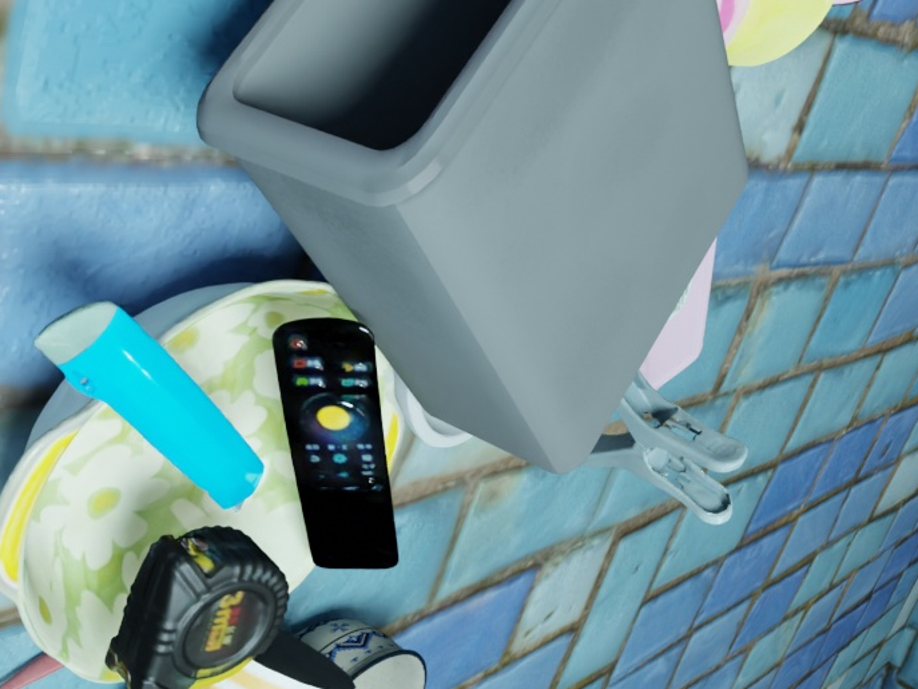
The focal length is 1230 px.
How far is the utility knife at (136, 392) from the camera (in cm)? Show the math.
Edge pixels: (60, 316), (245, 501)
Actual span across the view ≈ 9.5 cm
Span in pixels = √((245 - 60)² + (501 - 316)²) = 262 px
Distance = focal length · actual span / span in pixels = 1230 · 9.5 / 262 = 44.6 cm
